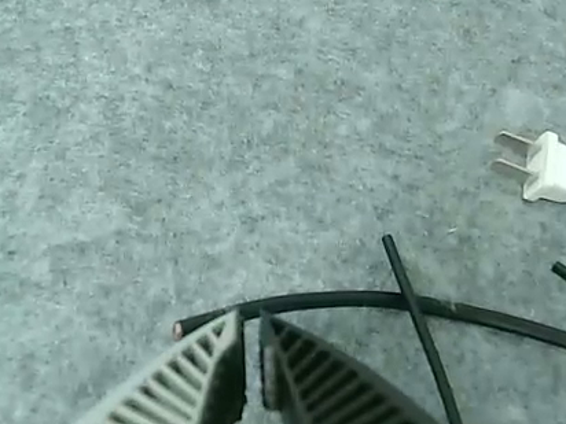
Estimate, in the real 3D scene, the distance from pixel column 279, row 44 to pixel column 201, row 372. 16.0 centimetres
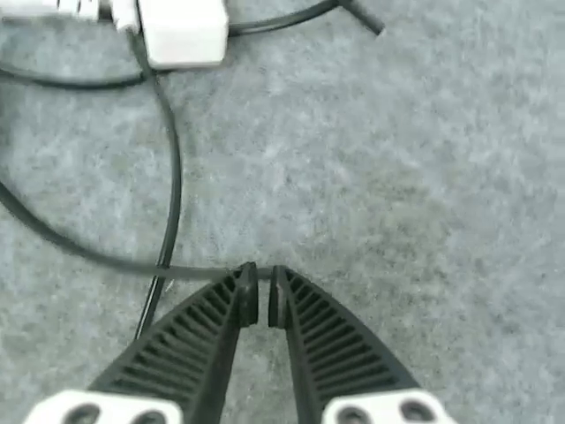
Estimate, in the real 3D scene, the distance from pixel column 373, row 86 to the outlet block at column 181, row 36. 9.0 centimetres
